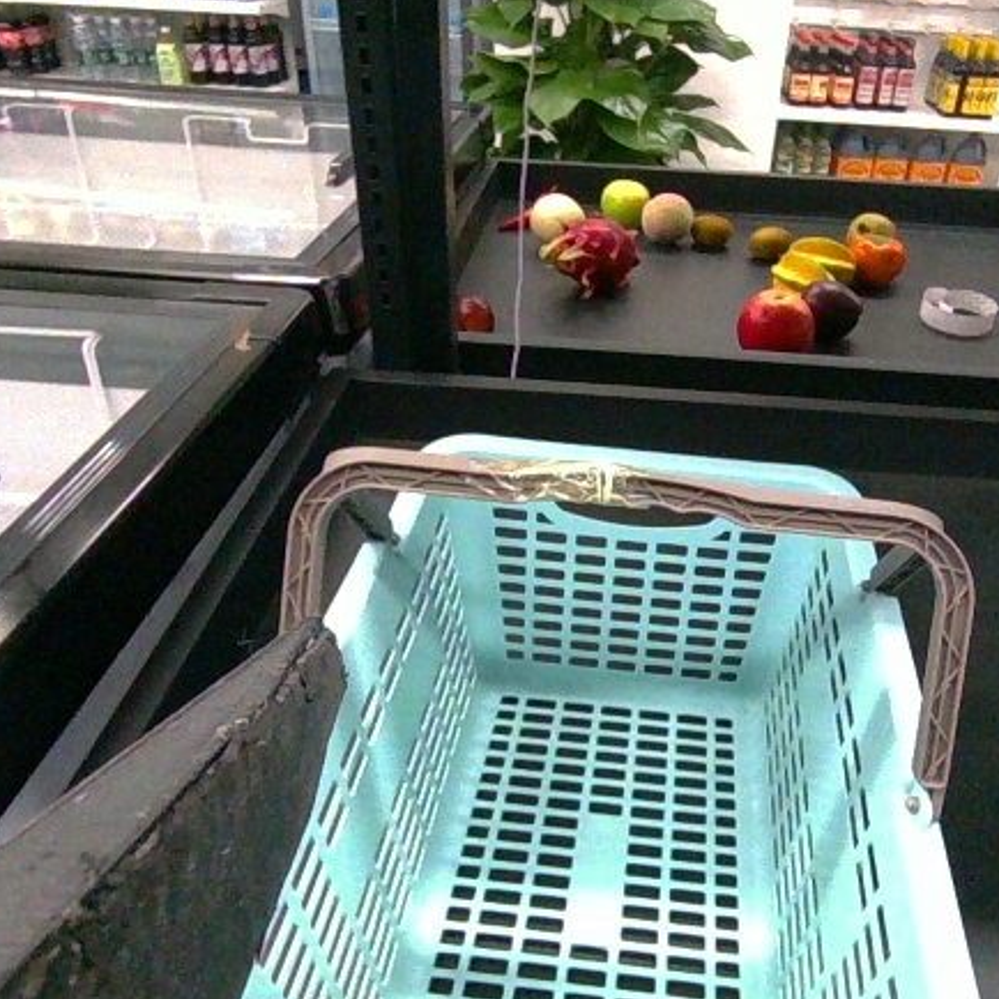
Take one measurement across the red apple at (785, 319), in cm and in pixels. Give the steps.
Real size ≈ 9.3 cm
Endpoints: (740, 319), (813, 319)
Size in the image = 813 − 740 = 73 px
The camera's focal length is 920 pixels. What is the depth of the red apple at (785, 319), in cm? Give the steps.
Depth = focal length × real size / size in the image = 920 × 9.3 / 73 = 117.2 cm
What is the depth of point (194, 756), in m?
0.08
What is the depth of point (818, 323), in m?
1.23
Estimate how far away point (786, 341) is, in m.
1.17
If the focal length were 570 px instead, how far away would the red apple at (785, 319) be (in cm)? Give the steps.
Depth = focal length × real size / size in the image = 570 × 9.3 / 73 = 72.6 cm
